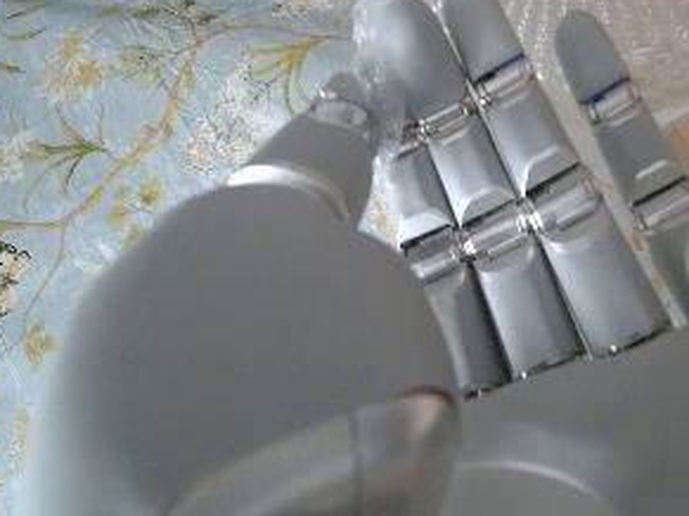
From where the picture was taken, the surface at (60, 60) is about 32.5 inches away.
Straight-line distance, the surface at (62, 1) to the surface at (60, 60): 3.8 inches.
The depth of the surface at (72, 53) is 32.4 inches.
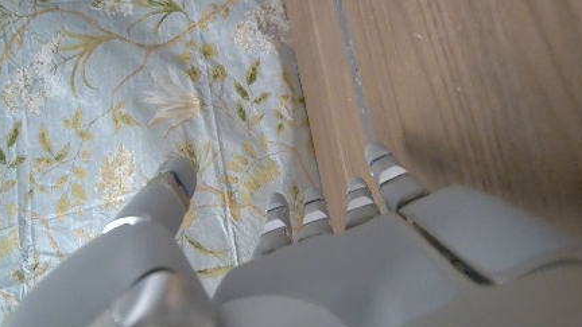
From where the picture was taken, the surface at (193, 14) is about 22.0 inches away.
Straight-line distance, the surface at (194, 220) to the surface at (193, 14): 14.2 inches.
The depth of the surface at (349, 77) is 11.9 inches.
